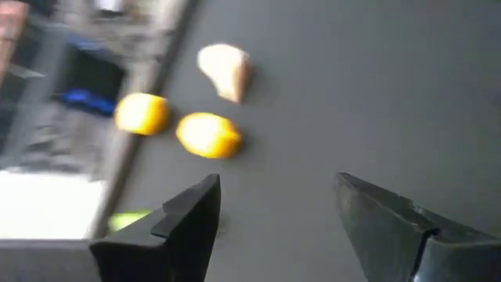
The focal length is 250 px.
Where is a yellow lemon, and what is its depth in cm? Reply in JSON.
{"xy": [209, 137], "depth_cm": 29.0}
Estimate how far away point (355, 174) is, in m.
0.231
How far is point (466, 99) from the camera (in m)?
0.196
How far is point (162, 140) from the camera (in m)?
0.406
